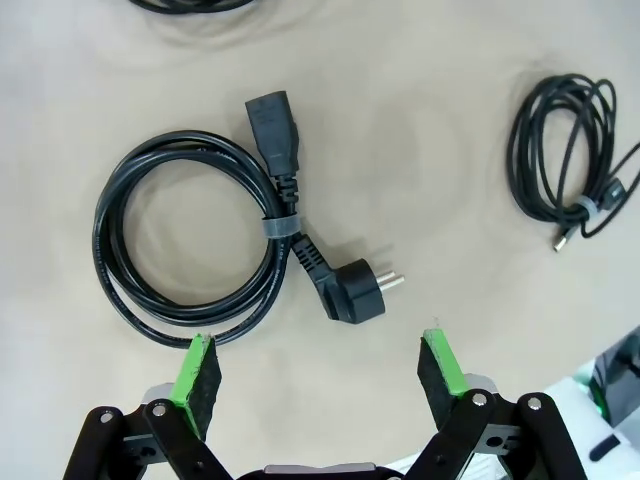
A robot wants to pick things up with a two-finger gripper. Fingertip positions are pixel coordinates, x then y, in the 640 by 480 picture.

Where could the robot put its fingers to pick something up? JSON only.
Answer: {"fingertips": [[245, 233], [320, 214]]}

